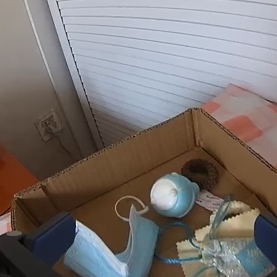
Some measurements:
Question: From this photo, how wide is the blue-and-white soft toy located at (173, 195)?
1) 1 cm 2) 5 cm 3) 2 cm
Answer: 2

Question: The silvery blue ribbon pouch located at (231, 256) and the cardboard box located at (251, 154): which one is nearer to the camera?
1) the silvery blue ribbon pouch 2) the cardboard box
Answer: 1

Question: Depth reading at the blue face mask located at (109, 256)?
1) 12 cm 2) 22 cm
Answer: 2

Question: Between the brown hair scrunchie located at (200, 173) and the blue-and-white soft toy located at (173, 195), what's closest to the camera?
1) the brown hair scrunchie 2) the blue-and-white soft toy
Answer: 2

